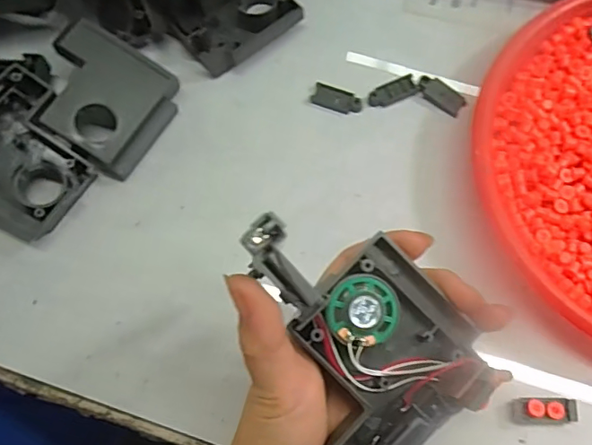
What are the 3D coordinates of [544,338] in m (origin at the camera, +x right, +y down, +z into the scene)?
(0.152, 0.070, 0.294)

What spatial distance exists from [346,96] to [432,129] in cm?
6.3

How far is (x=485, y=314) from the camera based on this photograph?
20.6 cm

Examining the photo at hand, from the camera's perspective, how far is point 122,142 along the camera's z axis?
0.34 metres

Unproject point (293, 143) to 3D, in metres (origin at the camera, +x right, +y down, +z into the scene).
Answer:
(0.000, -0.052, 0.349)

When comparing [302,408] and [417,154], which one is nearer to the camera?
[302,408]

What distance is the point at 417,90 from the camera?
35.2 centimetres

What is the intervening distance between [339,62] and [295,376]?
0.24m

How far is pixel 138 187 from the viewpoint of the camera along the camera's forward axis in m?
0.35

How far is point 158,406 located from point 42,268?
0.12 meters

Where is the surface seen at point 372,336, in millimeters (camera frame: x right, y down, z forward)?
(32, 47, 204)

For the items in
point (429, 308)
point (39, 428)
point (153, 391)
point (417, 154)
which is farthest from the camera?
point (39, 428)

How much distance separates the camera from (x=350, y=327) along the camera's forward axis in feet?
0.67

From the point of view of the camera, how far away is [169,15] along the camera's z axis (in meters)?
0.38

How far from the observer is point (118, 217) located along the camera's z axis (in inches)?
13.47

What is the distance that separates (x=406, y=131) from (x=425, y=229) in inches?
2.77

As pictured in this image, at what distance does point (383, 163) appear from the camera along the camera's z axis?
341 millimetres

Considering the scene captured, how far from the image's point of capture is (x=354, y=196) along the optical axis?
0.34 metres

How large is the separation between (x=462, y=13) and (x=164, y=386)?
0.33 metres

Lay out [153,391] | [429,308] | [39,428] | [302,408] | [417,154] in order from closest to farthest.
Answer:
1. [302,408]
2. [429,308]
3. [153,391]
4. [417,154]
5. [39,428]

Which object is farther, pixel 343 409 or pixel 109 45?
pixel 109 45

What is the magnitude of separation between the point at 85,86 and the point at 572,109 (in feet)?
1.00

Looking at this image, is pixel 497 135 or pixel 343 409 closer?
pixel 343 409
